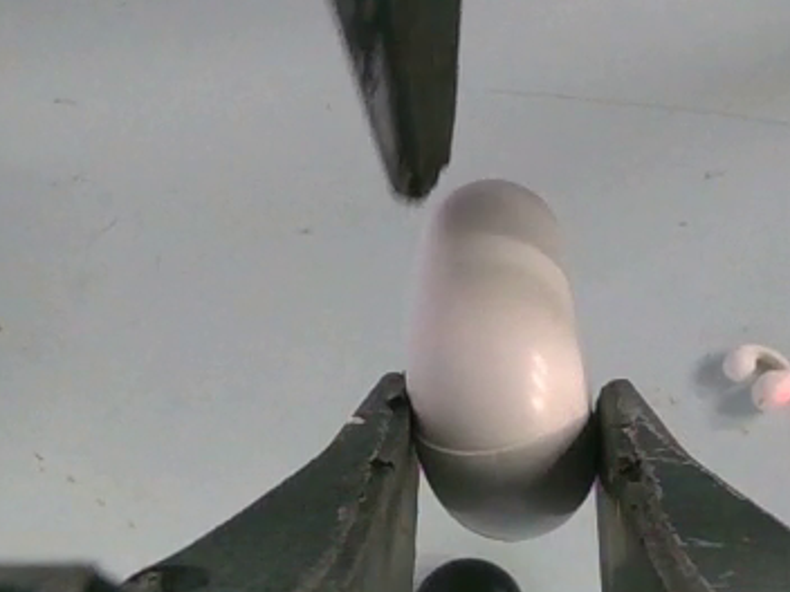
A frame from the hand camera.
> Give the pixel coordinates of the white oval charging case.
(494, 330)
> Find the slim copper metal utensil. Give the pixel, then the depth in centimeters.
I can't find the slim copper metal utensil in this picture.
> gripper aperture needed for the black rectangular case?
There isn't a black rectangular case in this view.
